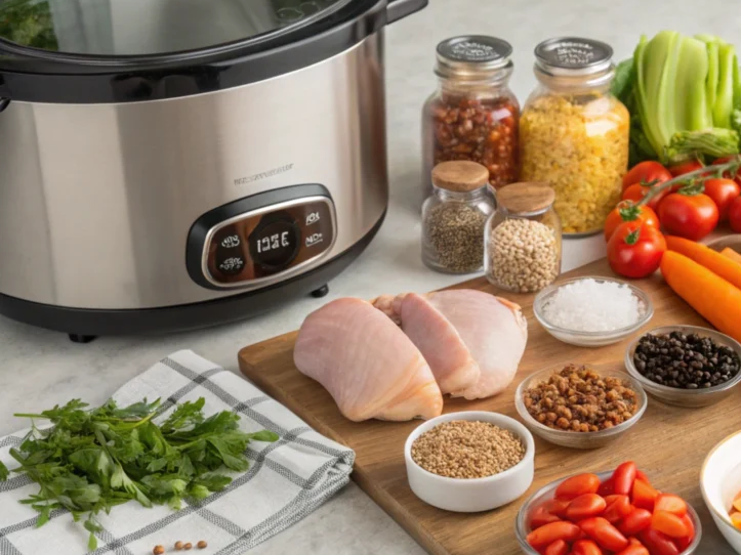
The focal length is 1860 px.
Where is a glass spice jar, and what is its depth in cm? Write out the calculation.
Position in the image: (576, 132)
Edge pixels: (568, 38), (584, 232)
Span in pixels = √((584 − 568)² + (232 − 38)²) = 195 px
Real span ≈ 15.1 cm
Distance = focal length × real span ÷ span in pixels = 1860 × 15.1 ÷ 195 = 144.0 cm
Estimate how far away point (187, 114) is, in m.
1.210
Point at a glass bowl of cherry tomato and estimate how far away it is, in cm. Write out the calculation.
Position in the image: (607, 536)
Edge pixels: (515, 531), (699, 540)
Span in pixels = √((699 − 515)² + (540 − 531)²) = 184 px
Real span ≈ 10.8 cm
Distance = focal length × real span ÷ span in pixels = 1860 × 10.8 ÷ 184 = 109.2 cm
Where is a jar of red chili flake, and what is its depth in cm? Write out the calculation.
Position in the image: (472, 111)
Edge pixels: (472, 35), (489, 181)
Span in pixels = √((489 − 472)² + (181 − 35)²) = 147 px
Real span ≈ 11.4 cm
Distance = focal length × real span ÷ span in pixels = 1860 × 11.4 ÷ 147 = 144.2 cm
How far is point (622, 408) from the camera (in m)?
1.217
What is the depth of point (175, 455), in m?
1.169
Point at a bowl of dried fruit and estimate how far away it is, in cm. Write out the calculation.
Position in the image: (579, 403)
Edge pixels: (515, 403), (647, 403)
Span in pixels = 647 − 515 = 132 px
Real span ≈ 8.7 cm
Distance = focal length × real span ÷ span in pixels = 1860 × 8.7 ÷ 132 = 122.6 cm
